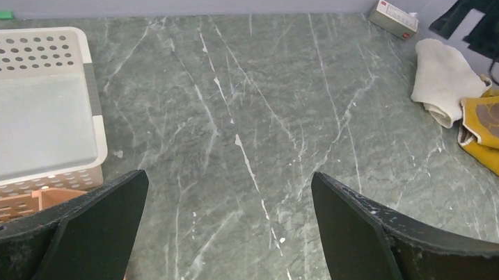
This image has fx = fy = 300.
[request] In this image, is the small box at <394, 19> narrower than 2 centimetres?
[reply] No
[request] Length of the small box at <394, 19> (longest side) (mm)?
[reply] ~117 millimetres
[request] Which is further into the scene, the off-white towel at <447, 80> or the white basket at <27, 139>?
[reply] The off-white towel
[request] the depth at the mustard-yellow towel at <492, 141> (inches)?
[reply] ~23.0 inches
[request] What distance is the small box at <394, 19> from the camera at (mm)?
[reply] ~711 millimetres
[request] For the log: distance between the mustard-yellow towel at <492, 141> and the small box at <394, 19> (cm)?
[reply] ~34.2 centimetres
